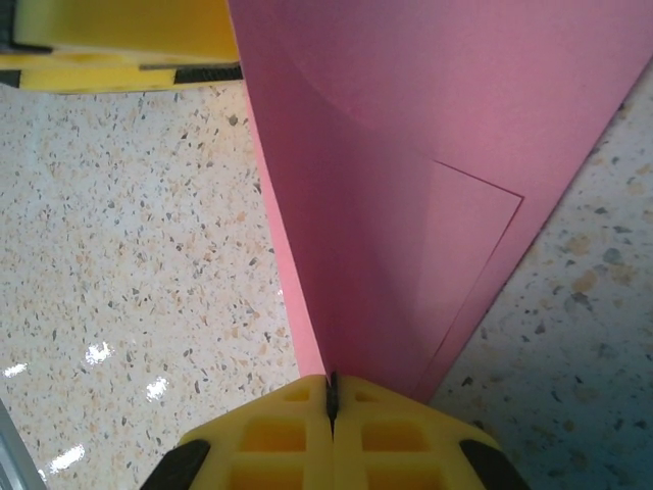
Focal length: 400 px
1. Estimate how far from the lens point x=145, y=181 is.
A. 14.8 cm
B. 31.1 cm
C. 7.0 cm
A
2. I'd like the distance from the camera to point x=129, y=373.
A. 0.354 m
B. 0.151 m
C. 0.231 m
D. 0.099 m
B
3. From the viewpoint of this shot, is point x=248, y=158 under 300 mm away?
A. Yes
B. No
A
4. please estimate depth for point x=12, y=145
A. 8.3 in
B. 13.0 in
A
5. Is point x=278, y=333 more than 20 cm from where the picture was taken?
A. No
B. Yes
A
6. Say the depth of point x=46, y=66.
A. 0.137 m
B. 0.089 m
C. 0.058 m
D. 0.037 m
B
